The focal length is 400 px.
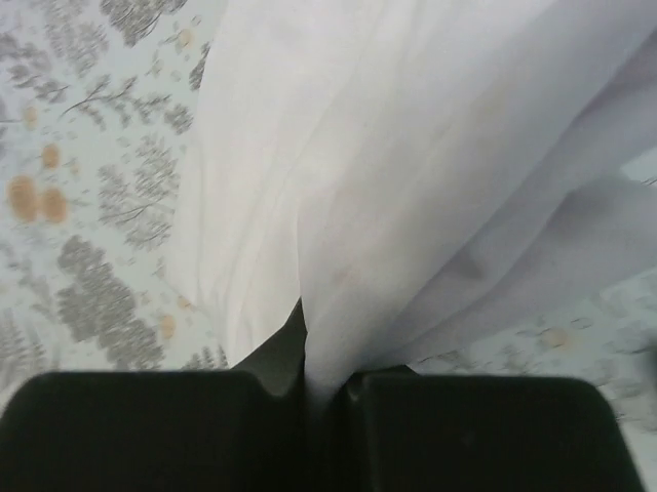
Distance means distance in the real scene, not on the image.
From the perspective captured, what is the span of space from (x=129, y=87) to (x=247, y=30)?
10.0 centimetres

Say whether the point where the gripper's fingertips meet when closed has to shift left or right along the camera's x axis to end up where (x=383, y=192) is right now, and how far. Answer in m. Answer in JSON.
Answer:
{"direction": "right", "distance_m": 0.027}

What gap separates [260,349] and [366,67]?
0.16 metres

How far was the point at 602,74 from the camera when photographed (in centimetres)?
15.6

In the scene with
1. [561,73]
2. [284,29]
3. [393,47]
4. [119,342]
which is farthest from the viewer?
[119,342]

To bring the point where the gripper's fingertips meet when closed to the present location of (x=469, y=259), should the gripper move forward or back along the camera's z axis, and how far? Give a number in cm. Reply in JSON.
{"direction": "forward", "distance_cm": 3.1}

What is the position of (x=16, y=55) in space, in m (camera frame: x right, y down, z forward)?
(-0.243, -0.152, 0.311)

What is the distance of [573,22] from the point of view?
15.3cm

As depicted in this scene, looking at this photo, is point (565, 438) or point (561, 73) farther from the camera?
point (561, 73)

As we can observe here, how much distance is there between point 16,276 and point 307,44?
0.33 m

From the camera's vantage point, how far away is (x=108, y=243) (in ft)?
0.98

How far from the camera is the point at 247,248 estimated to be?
242 mm

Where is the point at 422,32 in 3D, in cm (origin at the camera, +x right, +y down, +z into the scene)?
(4.3, -10.0, 18.3)

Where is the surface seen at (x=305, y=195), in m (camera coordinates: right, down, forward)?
(-0.013, -0.030, 0.218)

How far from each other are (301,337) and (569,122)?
0.14m

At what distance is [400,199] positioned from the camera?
18.0 cm

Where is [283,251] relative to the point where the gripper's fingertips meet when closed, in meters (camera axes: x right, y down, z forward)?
(-0.024, -0.018, 0.079)

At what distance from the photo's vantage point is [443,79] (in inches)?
7.01

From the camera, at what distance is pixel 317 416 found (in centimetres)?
7.8

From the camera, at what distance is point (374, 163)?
0.20m

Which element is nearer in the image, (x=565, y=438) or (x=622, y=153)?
(x=565, y=438)

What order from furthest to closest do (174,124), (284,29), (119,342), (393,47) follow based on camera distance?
(119,342) → (174,124) → (284,29) → (393,47)

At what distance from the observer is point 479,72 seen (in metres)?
0.17

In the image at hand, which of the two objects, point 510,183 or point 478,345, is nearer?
point 510,183

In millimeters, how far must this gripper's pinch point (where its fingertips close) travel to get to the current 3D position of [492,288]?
85

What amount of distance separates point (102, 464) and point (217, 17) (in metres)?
0.26

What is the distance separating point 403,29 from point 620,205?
0.401 ft
